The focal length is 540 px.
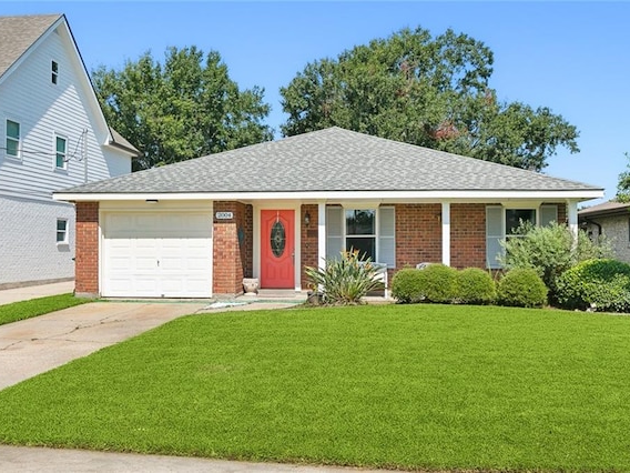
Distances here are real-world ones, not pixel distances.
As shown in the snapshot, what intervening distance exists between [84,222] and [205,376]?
32.4 ft

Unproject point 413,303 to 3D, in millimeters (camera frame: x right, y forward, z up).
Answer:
(2264, 12453, -1546)

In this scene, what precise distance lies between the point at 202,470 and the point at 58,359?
15.0 feet

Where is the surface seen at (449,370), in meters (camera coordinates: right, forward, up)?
(1.65, 6.59, -1.63)

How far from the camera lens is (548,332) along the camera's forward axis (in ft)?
29.4

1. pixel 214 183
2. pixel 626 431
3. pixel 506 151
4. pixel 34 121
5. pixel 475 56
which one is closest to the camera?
pixel 626 431

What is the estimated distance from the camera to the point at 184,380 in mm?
6390

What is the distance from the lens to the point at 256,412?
17.2ft

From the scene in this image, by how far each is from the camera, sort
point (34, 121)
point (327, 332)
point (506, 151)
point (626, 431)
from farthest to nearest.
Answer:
point (506, 151) → point (34, 121) → point (327, 332) → point (626, 431)

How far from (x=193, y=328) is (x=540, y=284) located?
760 cm

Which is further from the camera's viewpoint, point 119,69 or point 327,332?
point 119,69

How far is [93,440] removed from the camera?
15.2 feet

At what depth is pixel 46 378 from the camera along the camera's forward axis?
6.64 metres

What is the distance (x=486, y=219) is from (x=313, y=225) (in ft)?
16.0

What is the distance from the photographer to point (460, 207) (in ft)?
49.8

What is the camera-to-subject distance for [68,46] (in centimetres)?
2177

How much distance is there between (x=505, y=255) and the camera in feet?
45.4

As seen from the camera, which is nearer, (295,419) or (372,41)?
(295,419)

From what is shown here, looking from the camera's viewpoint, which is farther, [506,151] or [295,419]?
[506,151]

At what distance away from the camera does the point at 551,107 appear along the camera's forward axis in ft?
112

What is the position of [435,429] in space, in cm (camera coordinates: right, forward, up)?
(105, 471, -168)

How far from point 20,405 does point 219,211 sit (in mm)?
9099

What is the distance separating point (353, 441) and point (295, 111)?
3247 centimetres
